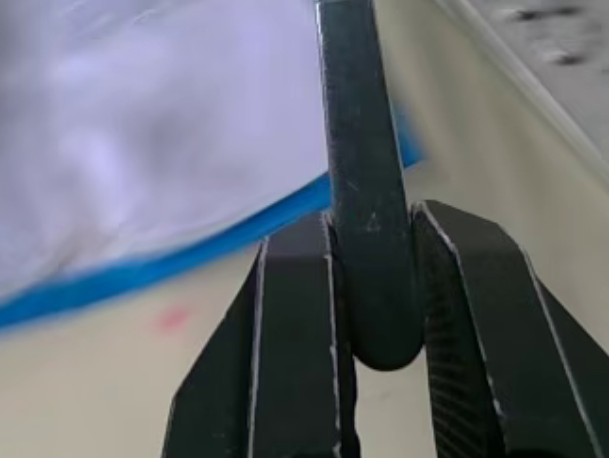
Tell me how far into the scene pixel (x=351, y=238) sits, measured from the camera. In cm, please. 9.3 cm
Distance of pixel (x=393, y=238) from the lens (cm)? 9.3 cm
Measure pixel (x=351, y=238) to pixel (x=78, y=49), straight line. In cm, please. 14.0 cm
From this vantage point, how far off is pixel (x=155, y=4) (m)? 0.212 m
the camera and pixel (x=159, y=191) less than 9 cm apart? no
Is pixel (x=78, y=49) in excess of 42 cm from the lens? no
